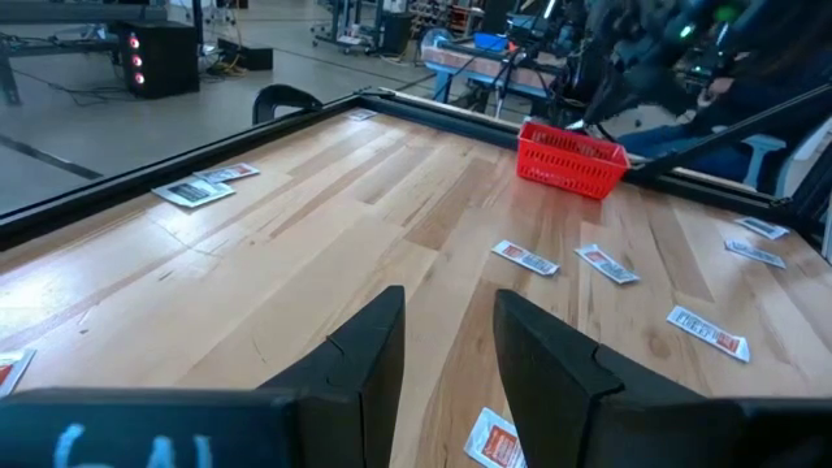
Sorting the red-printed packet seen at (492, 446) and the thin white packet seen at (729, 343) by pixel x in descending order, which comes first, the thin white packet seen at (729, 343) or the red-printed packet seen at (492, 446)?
the thin white packet
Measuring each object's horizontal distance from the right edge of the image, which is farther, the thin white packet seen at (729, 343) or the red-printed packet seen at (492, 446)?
the red-printed packet
